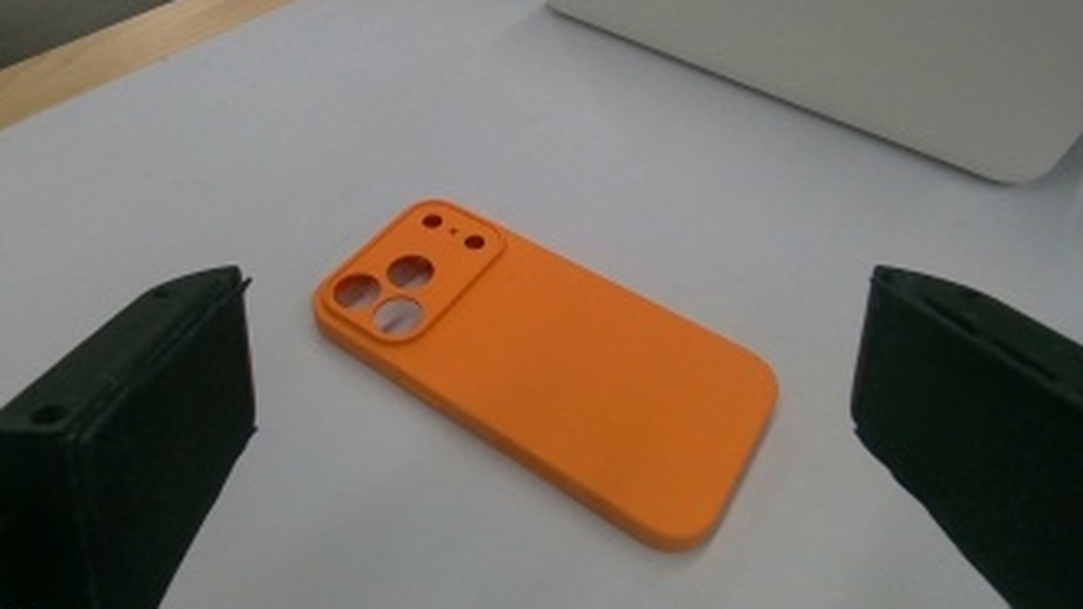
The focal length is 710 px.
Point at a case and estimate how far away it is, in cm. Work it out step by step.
Position in the image: (554, 358)
Edge pixels: (373, 238), (741, 476)
Span in pixels = √((741 - 373)² + (476 - 238)²) = 438 px
Physical span ≈ 14.7 cm
Depth = focal length · physical span / span in pixels = 710 · 14.7 / 438 = 23.8 cm
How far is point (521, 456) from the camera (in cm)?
21.3
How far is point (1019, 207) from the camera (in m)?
0.29
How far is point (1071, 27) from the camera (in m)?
0.25
